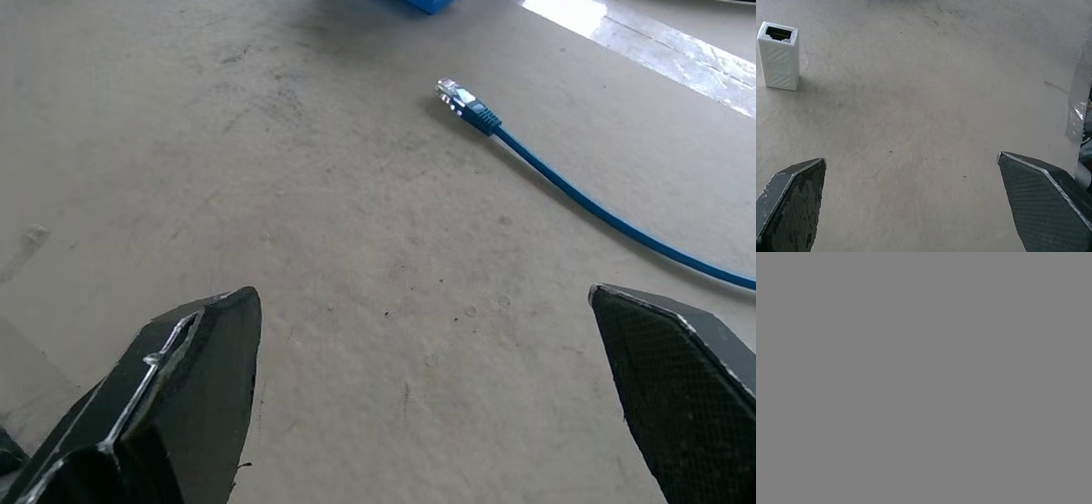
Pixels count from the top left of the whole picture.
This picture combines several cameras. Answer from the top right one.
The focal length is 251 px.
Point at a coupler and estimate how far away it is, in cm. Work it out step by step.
Pixel: (779, 56)
Opposite edges: (777, 24), (779, 88)
Apparent size = sqrt((779 - 777)**2 + (88 - 24)**2) = 64 px
Actual size ~ 4.0 cm
Depth = focal length * actual size / apparent size = 251 * 4.0 / 64 = 15.7 cm
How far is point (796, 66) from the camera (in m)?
0.160
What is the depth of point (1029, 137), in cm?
20.4
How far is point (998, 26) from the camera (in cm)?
29.1
